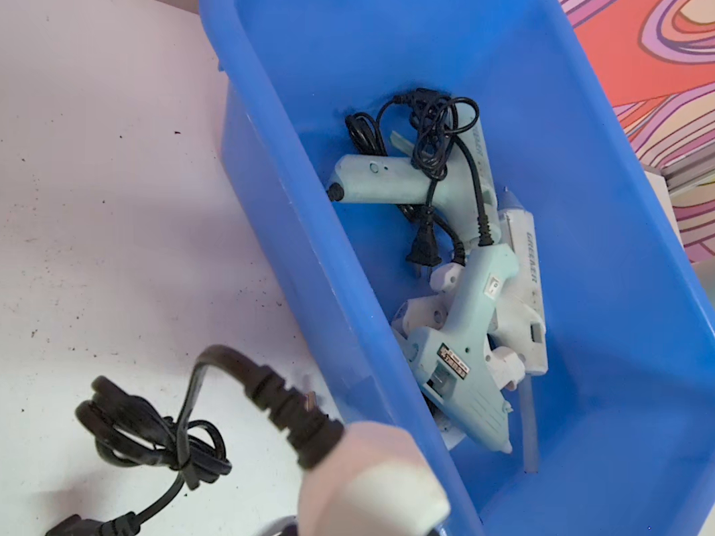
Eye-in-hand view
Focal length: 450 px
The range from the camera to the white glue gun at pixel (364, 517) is 3.1 inches.
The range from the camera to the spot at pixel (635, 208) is 15.1 inches.
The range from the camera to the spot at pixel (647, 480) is 12.3 inches.
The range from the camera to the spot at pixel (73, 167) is 11.2 inches.
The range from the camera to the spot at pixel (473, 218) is 14.4 inches.
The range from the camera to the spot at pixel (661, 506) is 11.2 inches.
